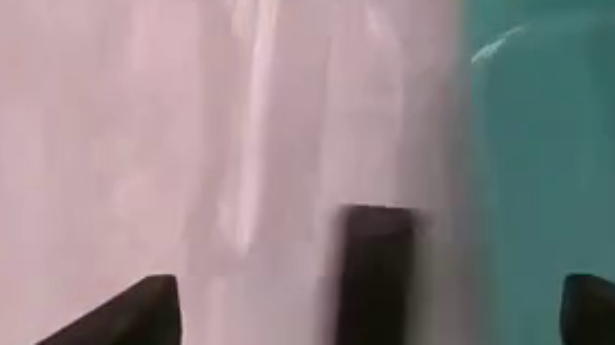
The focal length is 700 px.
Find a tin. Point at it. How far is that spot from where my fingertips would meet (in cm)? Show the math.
Where the fingertips would meet: pixel (379, 300), depth ≈ 10.9 cm
Tin: pixel (371, 290), depth ≈ 31.5 cm
Ahead = object depth - fingertip depth = 31.5 - 10.9 = 20.6 cm
Right of the fingertips ≈ 1.6 cm
Down from the fingertips ≈ 3.1 cm
Distance = sqrt(ahead^2 + right^2 + down^2) = sqrt(20.6^2 + 1.6^2 + 3.1^2) = 20.9 cm
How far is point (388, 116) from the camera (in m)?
0.327
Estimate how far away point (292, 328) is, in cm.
31.4
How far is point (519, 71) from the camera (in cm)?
32.1
